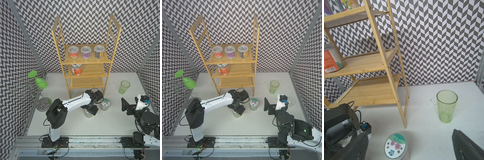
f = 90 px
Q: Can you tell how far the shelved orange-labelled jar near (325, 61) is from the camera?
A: about 31.2 cm
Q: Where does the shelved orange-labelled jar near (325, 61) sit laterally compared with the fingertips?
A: 28.2 cm left
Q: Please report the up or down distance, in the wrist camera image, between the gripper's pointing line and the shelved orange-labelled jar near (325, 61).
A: 1.6 cm up
